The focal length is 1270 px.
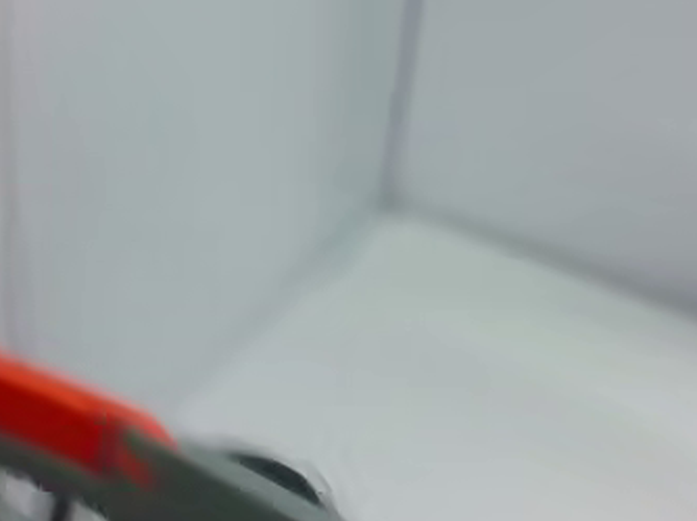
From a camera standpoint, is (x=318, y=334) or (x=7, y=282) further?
(x=318, y=334)

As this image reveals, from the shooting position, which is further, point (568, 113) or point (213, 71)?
point (568, 113)

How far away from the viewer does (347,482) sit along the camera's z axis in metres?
0.668

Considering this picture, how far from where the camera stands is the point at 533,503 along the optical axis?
0.674 m

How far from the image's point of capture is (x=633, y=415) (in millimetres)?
748

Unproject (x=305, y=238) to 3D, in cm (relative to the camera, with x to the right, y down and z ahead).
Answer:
(-2.6, -1.3, 77.4)

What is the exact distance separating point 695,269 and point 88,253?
432mm

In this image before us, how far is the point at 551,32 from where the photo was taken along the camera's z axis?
31.15 inches

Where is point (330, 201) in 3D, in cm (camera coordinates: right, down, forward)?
(-1.1, -3.7, 78.9)

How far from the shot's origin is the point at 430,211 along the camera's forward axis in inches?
34.90

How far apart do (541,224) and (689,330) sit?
113 millimetres

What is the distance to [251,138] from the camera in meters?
0.662

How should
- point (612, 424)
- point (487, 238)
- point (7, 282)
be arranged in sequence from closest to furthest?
1. point (7, 282)
2. point (612, 424)
3. point (487, 238)

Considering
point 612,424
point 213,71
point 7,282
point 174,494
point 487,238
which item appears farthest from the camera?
point 487,238

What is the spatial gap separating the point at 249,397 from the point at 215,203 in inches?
4.90

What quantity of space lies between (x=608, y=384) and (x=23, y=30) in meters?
0.435

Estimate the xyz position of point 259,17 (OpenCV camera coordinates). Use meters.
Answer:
(-0.044, -0.121, 0.626)

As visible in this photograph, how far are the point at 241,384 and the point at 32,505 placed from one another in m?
0.298

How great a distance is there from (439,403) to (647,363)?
0.142m

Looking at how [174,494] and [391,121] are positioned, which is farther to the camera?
[391,121]

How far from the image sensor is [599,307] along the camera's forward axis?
836 millimetres

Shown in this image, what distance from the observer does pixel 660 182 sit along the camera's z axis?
0.815m

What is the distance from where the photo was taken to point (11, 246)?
510mm
